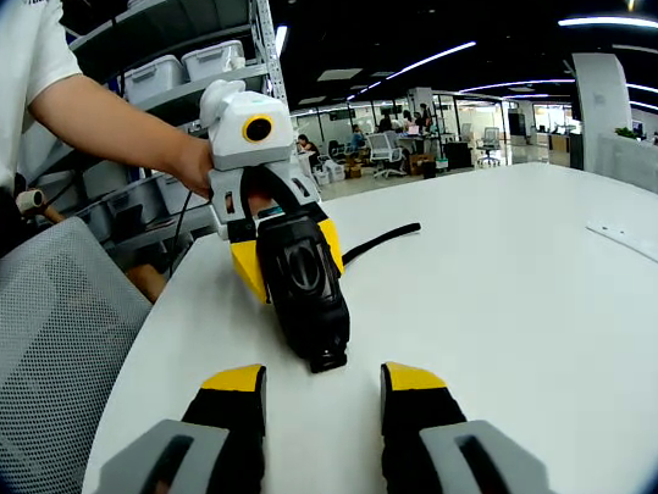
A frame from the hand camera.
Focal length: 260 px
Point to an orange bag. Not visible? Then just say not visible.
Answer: not visible
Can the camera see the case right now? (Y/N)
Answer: Y
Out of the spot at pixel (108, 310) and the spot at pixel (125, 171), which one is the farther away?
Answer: spot at pixel (125, 171)
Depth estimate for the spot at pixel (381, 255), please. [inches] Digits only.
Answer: 11.3
